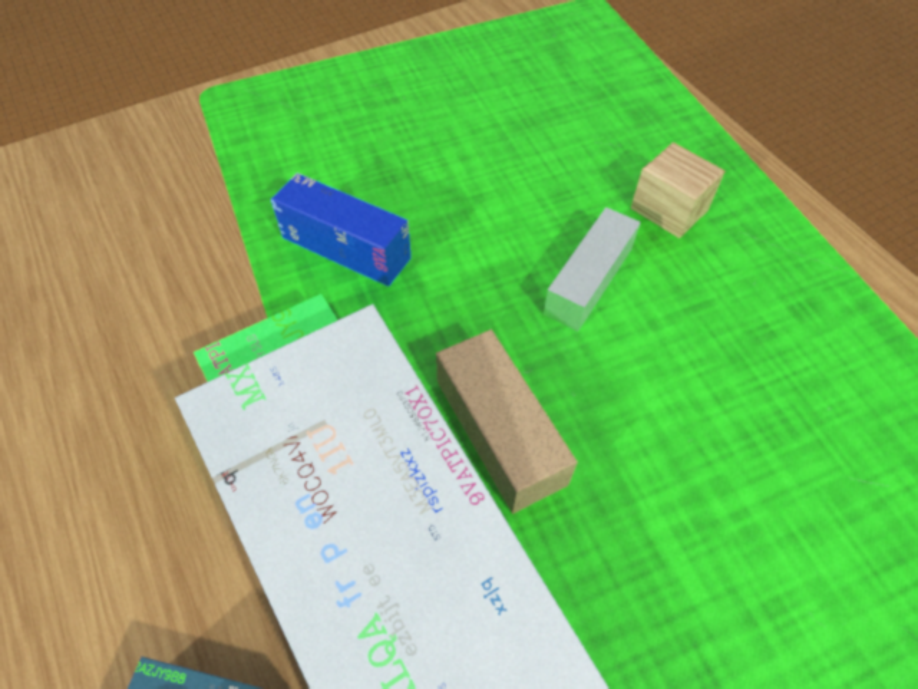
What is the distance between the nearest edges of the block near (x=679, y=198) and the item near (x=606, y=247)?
1.1 inches
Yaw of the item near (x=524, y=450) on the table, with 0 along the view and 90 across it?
28°
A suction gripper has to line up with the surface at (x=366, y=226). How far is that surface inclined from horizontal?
0°
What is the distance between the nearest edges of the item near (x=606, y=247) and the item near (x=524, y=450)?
1.7 inches
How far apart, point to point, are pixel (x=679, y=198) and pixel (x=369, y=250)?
7.3 inches
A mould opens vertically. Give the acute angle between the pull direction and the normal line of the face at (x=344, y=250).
90°
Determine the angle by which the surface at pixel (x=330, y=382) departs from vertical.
81°
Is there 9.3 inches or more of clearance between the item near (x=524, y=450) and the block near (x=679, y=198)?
No
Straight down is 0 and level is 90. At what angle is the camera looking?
33°
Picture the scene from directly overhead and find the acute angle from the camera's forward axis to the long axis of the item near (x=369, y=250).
61°
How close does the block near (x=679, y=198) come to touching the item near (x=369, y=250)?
5.7 inches
